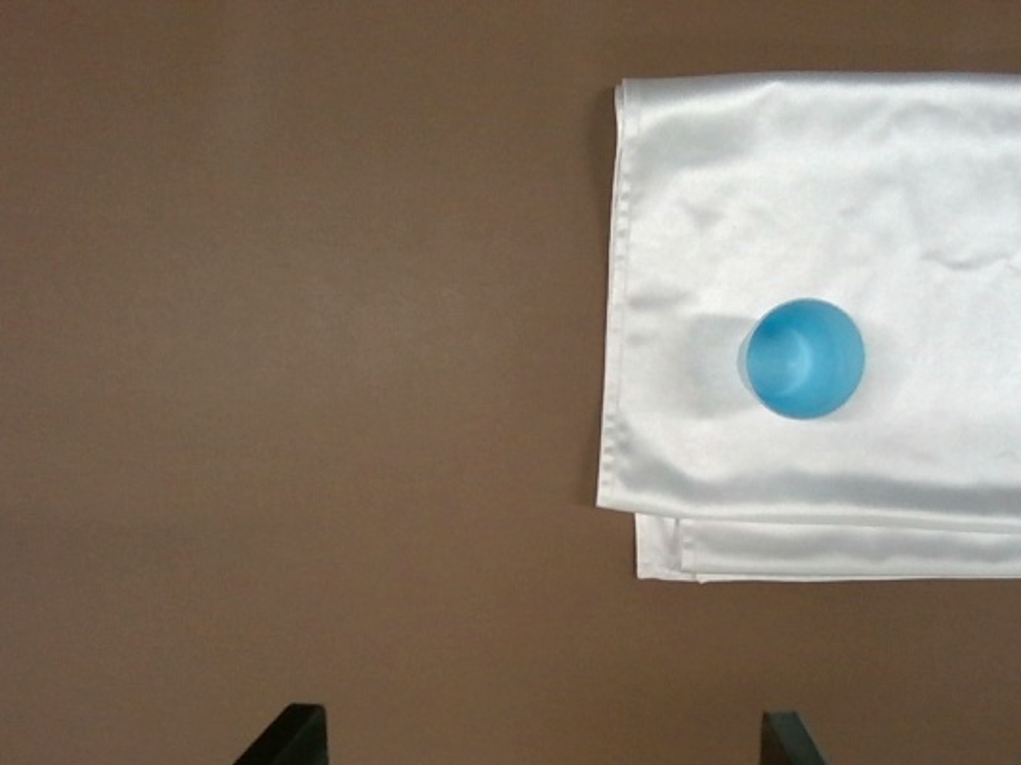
How far away does the blue cup sit from the point where this was shot (mm)? No need to be exact. Just the number.

452

With the gripper opened to 30 mm, will the blue cup fit between the fingers?

no

The cloth is how far from the camera (mm)? No need to be exact. Just the number.

533

